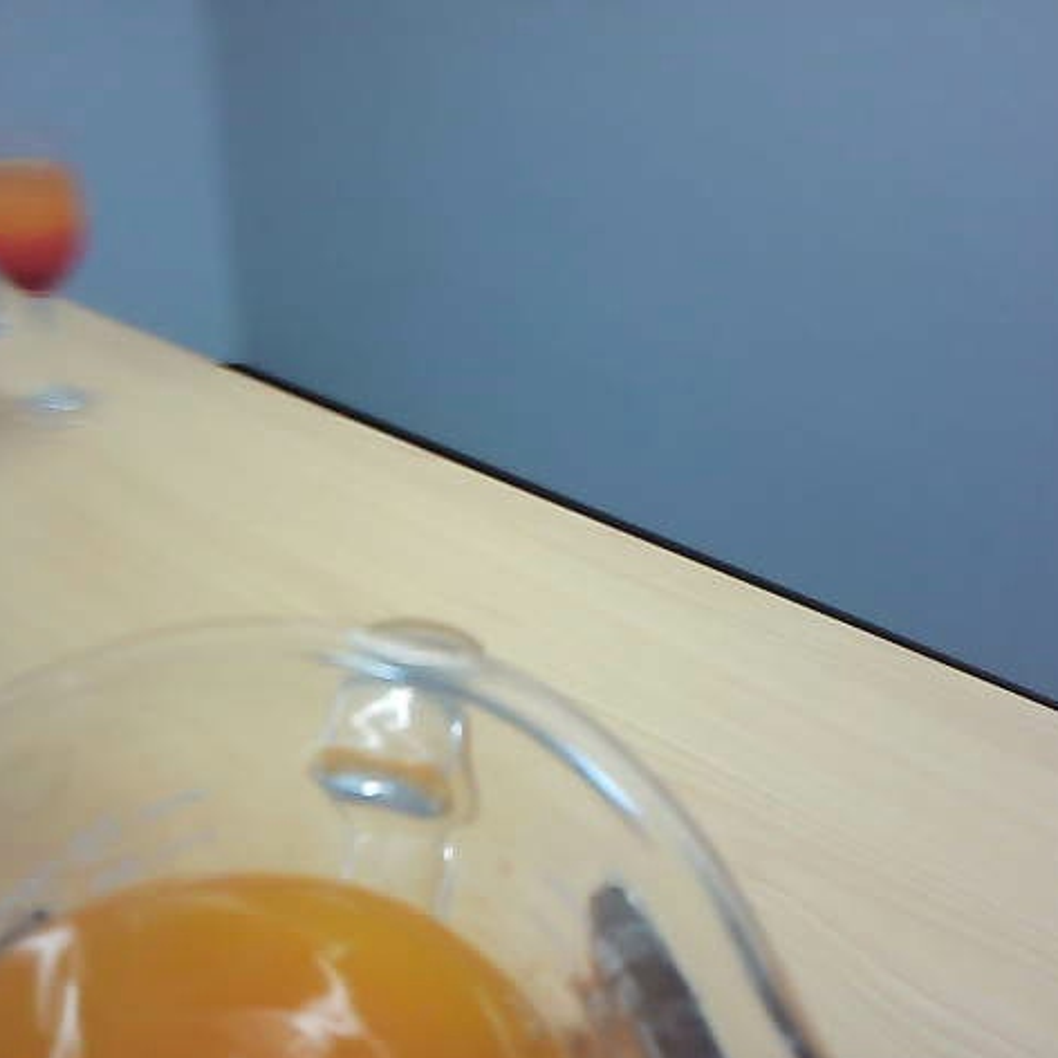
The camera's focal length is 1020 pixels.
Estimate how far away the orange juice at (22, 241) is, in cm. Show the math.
Actual size ≈ 8.5 cm
Endpoints: (22, 160), (22, 288)
Size in the image = 288 - 160 = 128 px
Depth = focal length · actual size / size in the image = 1020 · 8.5 / 128 = 67.7 cm
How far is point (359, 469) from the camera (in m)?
0.730
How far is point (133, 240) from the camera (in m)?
2.407
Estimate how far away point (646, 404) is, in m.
1.851
